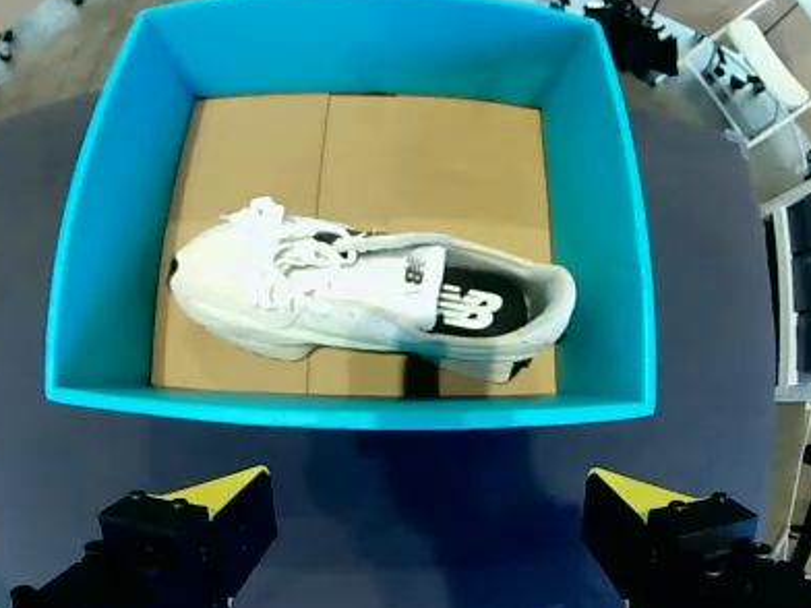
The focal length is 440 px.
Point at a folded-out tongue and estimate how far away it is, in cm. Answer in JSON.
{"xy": [398, 284], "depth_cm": 25.7}
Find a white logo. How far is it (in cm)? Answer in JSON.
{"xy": [468, 311], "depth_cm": 32.0}
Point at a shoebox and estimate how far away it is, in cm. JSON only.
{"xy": [303, 56], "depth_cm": 32.0}
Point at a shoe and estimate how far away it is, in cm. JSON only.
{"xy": [280, 284], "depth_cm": 26.4}
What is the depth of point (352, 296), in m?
0.258
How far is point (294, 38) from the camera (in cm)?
29.4
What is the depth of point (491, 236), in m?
0.375
